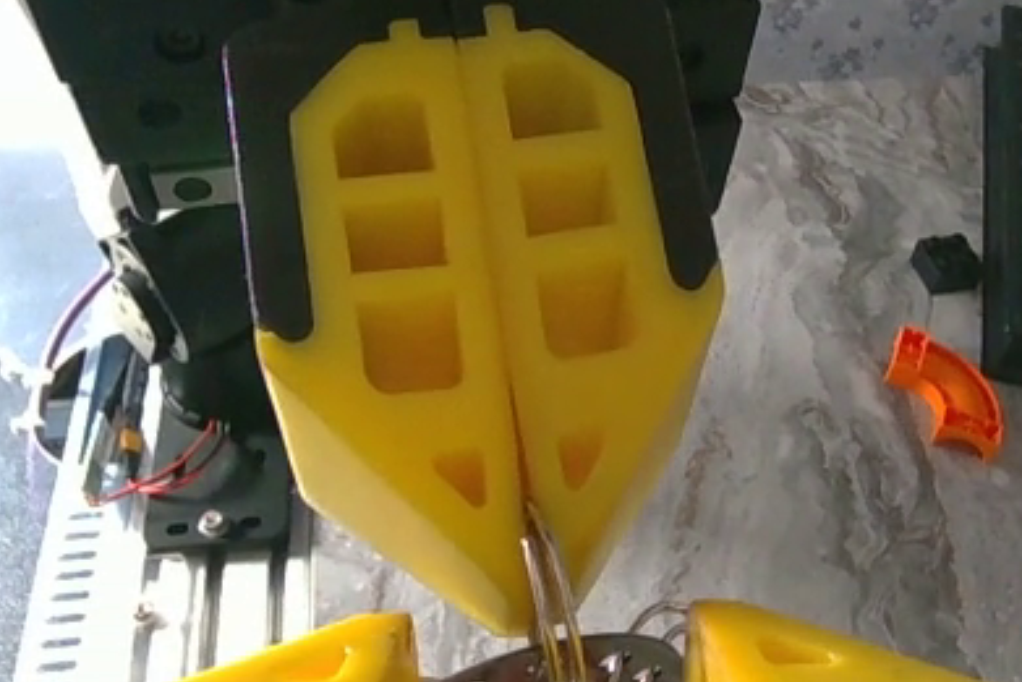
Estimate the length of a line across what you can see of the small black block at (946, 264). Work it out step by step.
True size ~ 4.0 cm
Endpoints: (913, 268), (978, 261)
Size in pixels = sqrt((978 - 913)**2 + (268 - 261)**2) = 65 px
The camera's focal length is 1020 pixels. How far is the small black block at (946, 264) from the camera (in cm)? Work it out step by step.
Depth = focal length * true size / size in pixels = 1020 * 4.0 / 65 = 62.8 cm
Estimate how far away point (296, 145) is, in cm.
11.2
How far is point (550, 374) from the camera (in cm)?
10.7
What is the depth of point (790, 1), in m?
0.81
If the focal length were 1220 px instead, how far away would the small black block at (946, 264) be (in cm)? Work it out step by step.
Depth = focal length * true size / size in pixels = 1220 * 4.0 / 65 = 75.1 cm
